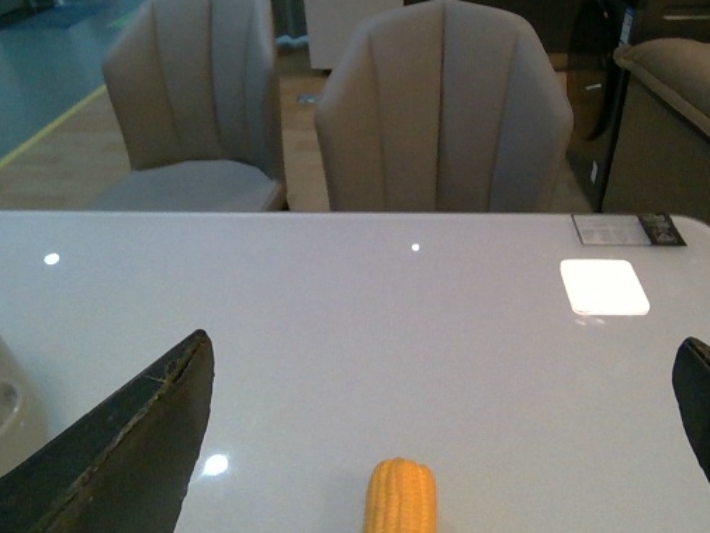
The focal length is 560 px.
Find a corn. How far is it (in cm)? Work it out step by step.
Pixel: (401, 499)
Endpoints: (366, 508), (435, 510)
Apparent size = √((435 - 366)² + (510 - 508)²) = 69 px
Real size ≈ 4.7 cm
Distance = focal length · real size / apparent size = 560 · 4.7 / 69 = 38.1 cm
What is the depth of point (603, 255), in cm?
74.4
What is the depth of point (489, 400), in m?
0.538
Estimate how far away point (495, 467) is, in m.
0.471
